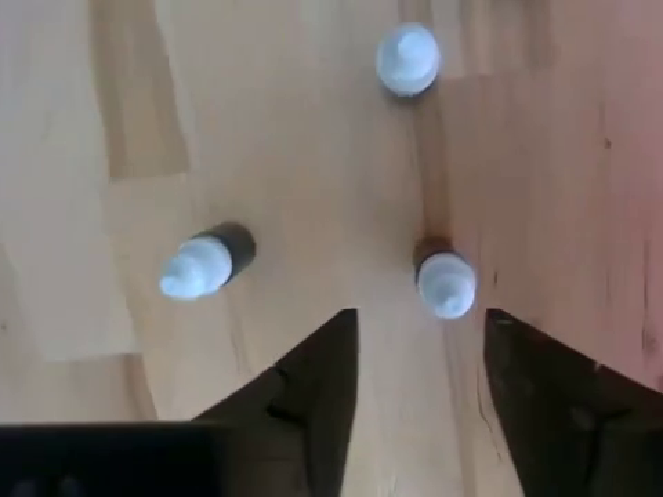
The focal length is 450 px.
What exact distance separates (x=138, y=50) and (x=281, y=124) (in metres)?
0.056

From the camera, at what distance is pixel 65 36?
16.9 cm

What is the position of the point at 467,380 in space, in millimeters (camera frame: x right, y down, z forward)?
(55, 53, 175)

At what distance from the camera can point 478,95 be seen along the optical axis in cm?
15.2

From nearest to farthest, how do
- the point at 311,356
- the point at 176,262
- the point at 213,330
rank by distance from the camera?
1. the point at 311,356
2. the point at 176,262
3. the point at 213,330

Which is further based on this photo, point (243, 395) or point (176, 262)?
point (176, 262)

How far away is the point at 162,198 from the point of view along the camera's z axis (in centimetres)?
17.7

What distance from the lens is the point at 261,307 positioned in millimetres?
181

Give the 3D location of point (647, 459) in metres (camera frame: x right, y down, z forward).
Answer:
(0.035, 0.024, 0.046)

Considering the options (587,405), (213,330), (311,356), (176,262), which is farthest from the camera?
(213,330)

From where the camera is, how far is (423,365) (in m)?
0.176

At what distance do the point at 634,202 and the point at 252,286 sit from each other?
0.147 m

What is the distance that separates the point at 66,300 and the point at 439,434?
0.530ft

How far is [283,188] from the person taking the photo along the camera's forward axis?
0.169m

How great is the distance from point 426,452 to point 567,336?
75 mm

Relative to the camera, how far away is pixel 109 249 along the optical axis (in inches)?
7.28

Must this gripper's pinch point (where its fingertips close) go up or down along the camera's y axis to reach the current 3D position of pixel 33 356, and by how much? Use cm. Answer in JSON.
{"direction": "down", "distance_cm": 2.6}

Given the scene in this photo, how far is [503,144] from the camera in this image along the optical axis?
0.504 feet

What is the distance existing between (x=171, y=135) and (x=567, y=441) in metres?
0.159

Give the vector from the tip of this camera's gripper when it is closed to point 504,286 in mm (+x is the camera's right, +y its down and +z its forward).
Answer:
(43, -5, 57)

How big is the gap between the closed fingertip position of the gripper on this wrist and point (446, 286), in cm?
2.5

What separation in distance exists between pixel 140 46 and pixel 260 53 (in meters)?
0.043

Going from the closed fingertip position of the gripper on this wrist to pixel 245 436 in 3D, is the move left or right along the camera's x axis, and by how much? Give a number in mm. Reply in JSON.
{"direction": "left", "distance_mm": 31}

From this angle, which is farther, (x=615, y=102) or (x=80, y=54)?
(x=80, y=54)

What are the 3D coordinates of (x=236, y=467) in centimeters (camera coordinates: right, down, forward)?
(-0.8, 1.9, 4.0)

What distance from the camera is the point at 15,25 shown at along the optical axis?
0.561ft

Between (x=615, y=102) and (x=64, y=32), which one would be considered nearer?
(x=615, y=102)
